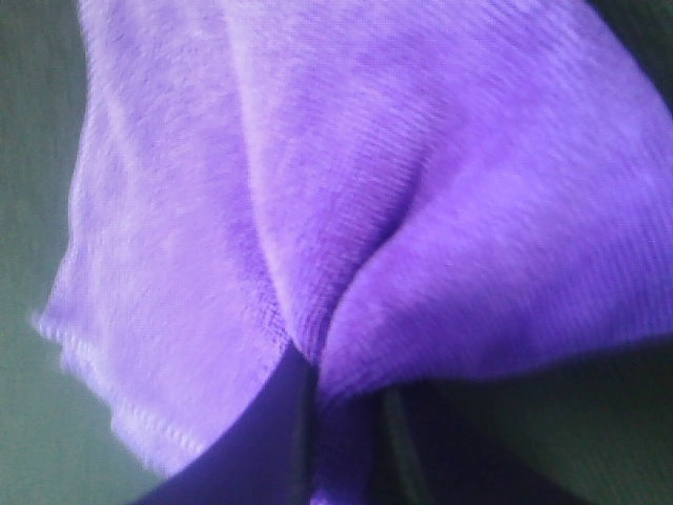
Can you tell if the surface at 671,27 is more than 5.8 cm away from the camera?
Yes
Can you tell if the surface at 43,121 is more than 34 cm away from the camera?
No
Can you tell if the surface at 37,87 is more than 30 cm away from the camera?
No
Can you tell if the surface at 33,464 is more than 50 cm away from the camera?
No
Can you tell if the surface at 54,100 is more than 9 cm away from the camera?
Yes
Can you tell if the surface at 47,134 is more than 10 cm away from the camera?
Yes
